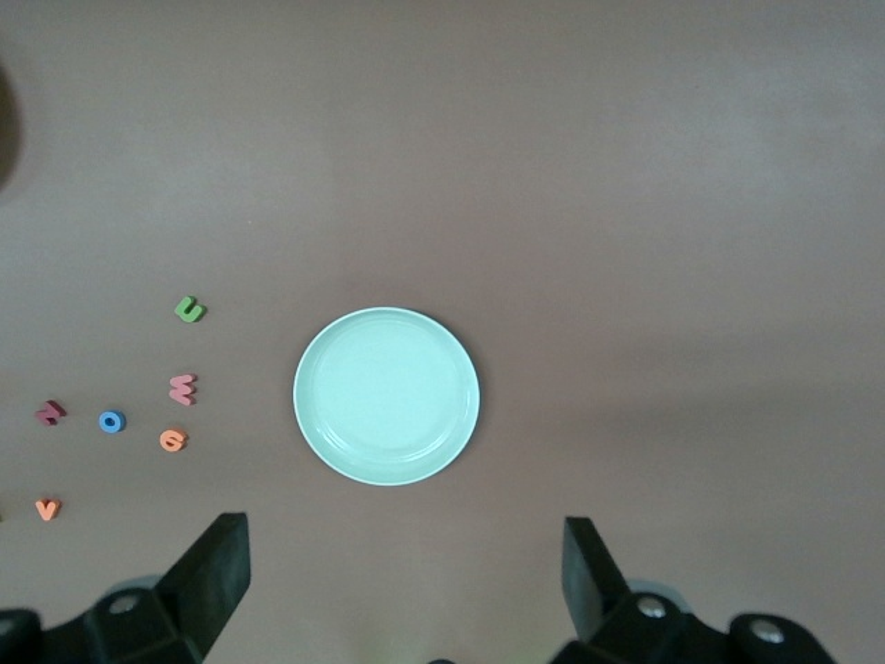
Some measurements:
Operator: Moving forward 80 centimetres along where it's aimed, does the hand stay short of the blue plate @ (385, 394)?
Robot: No
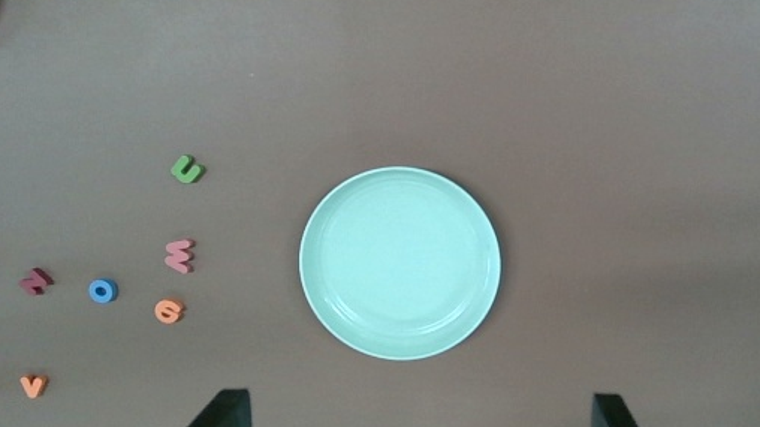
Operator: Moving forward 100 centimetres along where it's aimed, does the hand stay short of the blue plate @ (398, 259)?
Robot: No
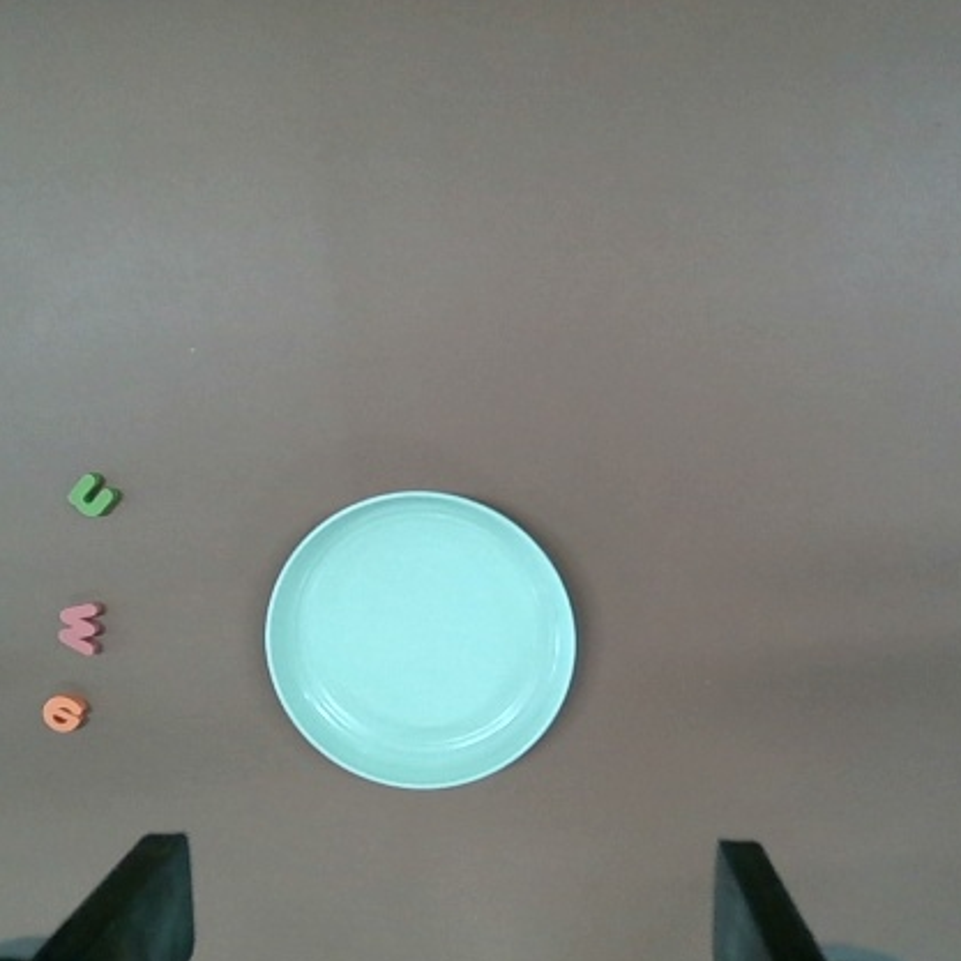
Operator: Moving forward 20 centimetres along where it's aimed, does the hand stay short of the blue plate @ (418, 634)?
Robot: Yes
